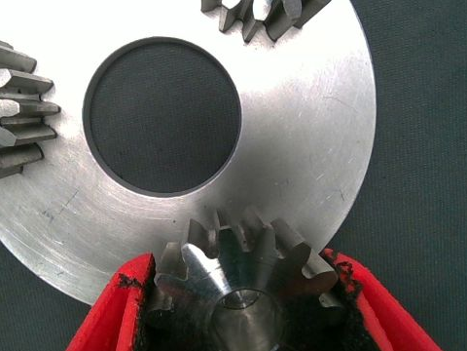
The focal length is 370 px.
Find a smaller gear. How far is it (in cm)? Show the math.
Pixel: (242, 309)
Edge pixels: (151, 307), (341, 307)
Apparent span = 341 − 151 = 190 px
Physical span ≈ 4.0 cm
Depth = focal length × physical span ÷ apparent span = 370 × 4.0 ÷ 190 = 7.8 cm
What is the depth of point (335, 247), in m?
0.133
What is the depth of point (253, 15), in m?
0.090
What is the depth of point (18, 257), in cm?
12.6
